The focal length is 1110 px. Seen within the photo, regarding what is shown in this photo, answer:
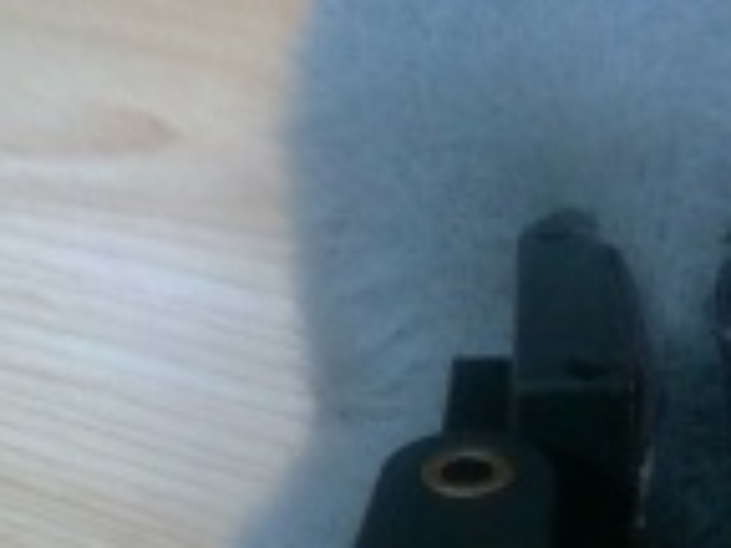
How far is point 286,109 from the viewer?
0.204 metres

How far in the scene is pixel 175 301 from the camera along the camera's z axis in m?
0.186

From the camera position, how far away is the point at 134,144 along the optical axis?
7.96 inches

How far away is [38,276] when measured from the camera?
0.190 m

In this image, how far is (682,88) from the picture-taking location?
0.110 m

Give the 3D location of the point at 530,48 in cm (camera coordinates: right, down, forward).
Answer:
(1.8, -2.5, 11.9)

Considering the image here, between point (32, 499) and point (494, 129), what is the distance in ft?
0.311

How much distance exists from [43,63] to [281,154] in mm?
50

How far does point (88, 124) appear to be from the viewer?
20.6 centimetres

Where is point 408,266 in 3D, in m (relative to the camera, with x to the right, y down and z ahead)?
(0.005, -0.001, 0.120)

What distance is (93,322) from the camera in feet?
0.606

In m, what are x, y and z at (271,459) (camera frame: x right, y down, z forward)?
(-0.013, 0.028, 0.170)

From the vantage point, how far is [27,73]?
8.37 inches

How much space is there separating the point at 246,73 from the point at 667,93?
0.371 ft

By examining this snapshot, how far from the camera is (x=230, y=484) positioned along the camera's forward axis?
169 millimetres
